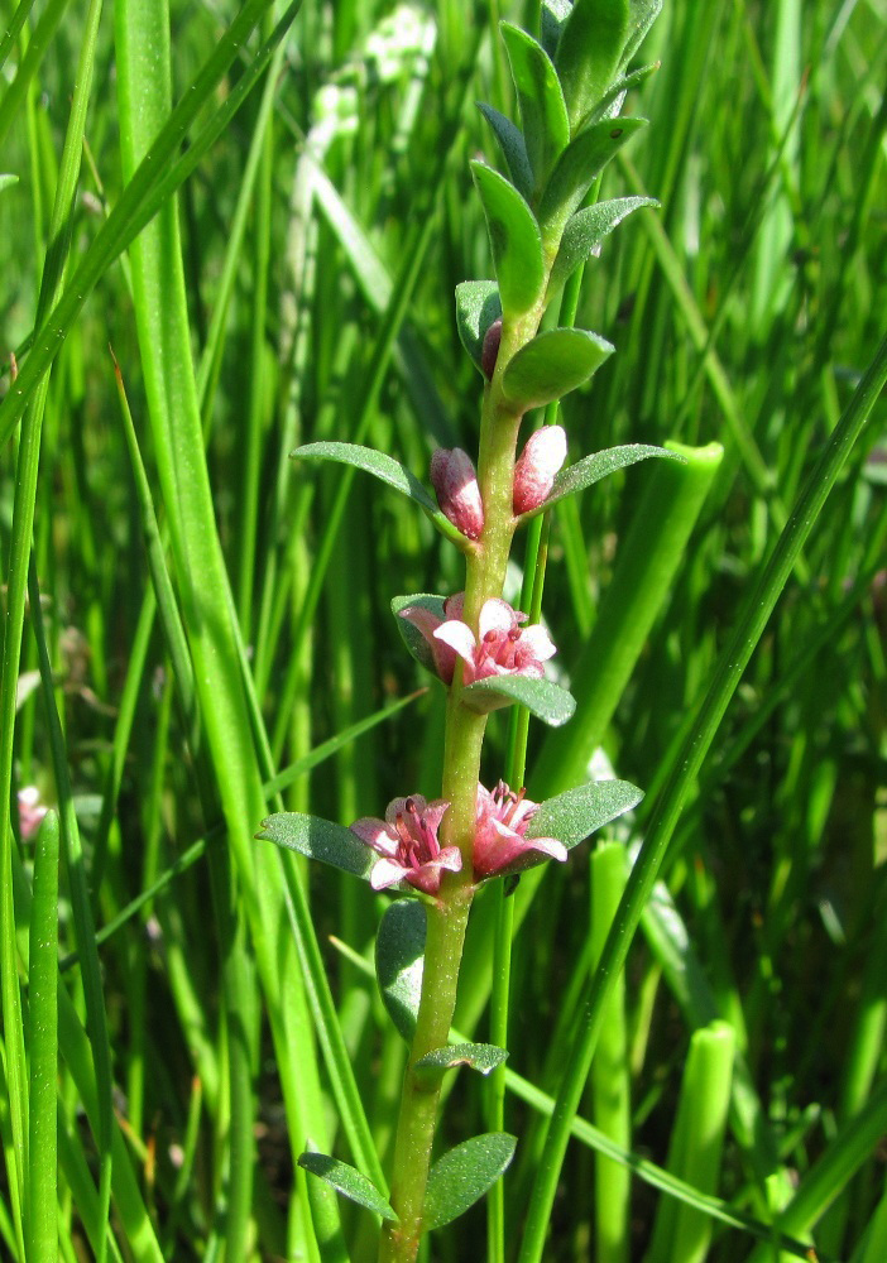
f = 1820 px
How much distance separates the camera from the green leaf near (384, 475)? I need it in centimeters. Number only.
8.4
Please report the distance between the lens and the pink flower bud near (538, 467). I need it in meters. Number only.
0.087
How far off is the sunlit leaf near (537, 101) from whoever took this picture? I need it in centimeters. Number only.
8.1
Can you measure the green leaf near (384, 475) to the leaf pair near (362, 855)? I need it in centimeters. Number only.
1.9
